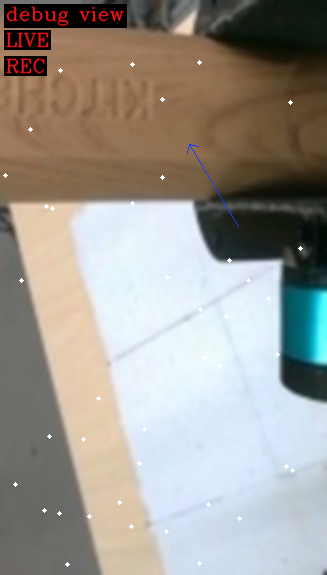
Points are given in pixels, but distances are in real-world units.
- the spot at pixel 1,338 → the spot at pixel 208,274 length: 145.3 centimetres
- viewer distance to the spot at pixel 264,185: 9.6 centimetres
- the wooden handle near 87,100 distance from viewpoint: 8.5 centimetres
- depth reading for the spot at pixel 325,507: 44.6 centimetres
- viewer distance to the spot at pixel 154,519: 55.4 centimetres
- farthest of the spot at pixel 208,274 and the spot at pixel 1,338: the spot at pixel 1,338
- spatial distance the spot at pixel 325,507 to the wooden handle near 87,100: 41.0 centimetres
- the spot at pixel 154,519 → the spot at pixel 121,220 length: 23.2 centimetres
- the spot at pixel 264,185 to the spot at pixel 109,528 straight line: 57.0 centimetres
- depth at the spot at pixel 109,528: 62.1 centimetres
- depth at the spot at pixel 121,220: 57.3 centimetres
